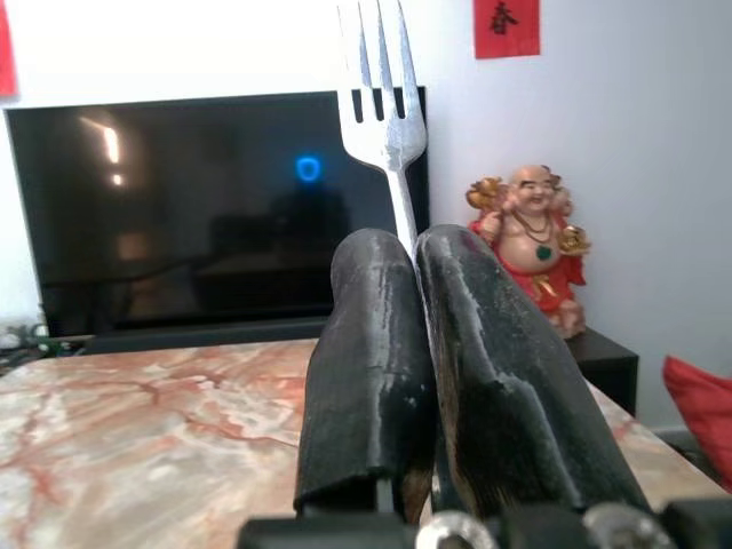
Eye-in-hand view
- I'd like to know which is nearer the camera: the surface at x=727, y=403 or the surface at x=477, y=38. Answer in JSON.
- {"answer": "surface at x=727, y=403"}
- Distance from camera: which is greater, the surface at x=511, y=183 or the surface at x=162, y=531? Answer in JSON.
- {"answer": "surface at x=511, y=183"}
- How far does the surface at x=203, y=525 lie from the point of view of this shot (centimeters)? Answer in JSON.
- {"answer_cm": 37.2}
